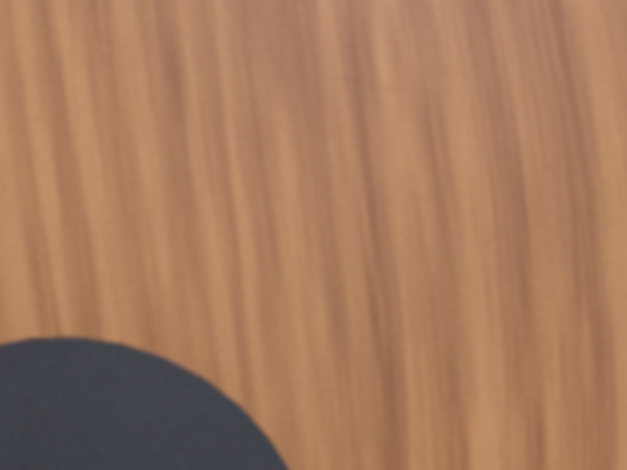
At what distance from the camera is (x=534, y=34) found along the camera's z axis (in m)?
0.157

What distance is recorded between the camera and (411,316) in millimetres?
151

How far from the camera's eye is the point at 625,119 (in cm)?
16.1

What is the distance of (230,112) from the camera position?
0.144 metres

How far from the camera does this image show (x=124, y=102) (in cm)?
14.0
